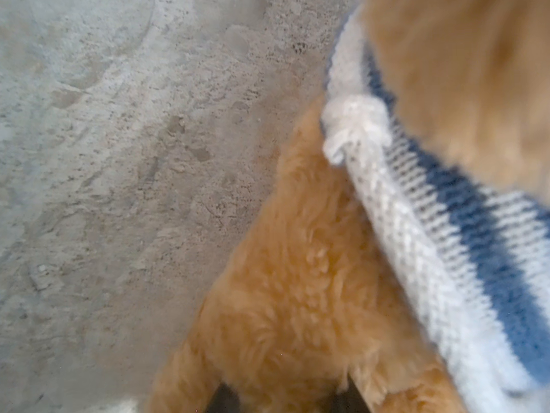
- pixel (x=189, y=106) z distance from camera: 4.9 inches
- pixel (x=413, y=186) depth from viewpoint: 2.6 inches
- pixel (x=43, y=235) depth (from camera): 4.4 inches
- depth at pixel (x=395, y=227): 2.7 inches
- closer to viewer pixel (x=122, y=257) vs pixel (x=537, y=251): pixel (x=537, y=251)
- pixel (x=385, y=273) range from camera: 3.2 inches
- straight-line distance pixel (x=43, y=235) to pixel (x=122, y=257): 0.9 inches
